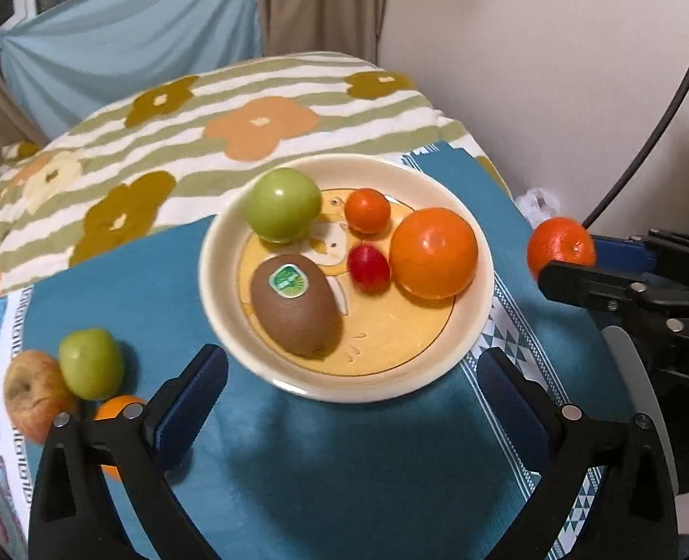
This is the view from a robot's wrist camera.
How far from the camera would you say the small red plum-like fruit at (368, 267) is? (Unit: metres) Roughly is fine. 0.19 metres.
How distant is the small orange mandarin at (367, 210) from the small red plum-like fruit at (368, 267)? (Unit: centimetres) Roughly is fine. 5 centimetres.
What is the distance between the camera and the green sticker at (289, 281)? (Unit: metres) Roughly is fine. 0.17 metres.
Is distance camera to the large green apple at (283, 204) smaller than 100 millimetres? No.
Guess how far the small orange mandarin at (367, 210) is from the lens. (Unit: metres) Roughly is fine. 0.21 metres.
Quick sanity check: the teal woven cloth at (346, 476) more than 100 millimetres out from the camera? Yes.
